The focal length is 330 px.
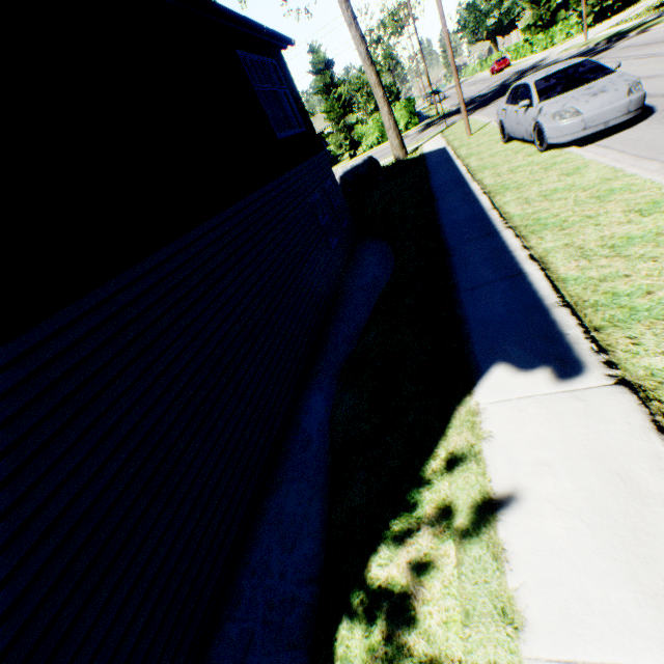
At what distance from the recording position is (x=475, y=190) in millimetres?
8453

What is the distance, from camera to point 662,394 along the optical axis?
249cm

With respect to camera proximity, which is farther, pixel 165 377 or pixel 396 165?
pixel 396 165

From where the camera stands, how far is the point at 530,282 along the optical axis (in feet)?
14.2

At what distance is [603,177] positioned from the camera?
5820 mm

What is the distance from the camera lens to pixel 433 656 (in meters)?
2.08

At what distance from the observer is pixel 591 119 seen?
7.30m

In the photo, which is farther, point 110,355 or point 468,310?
point 468,310

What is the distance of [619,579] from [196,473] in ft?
12.8

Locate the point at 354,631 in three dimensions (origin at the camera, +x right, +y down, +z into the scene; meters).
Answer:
(0.18, 2.36, 2.62)

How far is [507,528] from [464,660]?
78 cm

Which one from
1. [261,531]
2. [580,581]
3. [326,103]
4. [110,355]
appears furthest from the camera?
[326,103]

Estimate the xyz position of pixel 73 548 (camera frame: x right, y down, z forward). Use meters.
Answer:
(-2.16, 1.81, 2.78)

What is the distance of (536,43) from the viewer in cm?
4138

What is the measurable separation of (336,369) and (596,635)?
17.1ft

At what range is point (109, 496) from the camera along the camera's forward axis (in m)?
3.12

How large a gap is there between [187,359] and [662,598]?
4.55m

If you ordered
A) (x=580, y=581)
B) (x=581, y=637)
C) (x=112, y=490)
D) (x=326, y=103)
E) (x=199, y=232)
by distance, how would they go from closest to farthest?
(x=581, y=637) → (x=580, y=581) → (x=112, y=490) → (x=199, y=232) → (x=326, y=103)

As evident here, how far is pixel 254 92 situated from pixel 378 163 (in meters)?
12.8

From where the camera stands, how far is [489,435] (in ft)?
9.36

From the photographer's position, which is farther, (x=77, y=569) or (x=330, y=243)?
(x=330, y=243)

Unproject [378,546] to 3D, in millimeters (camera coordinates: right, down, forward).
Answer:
(405, 1878, 2910)

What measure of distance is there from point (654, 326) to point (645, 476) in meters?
1.57
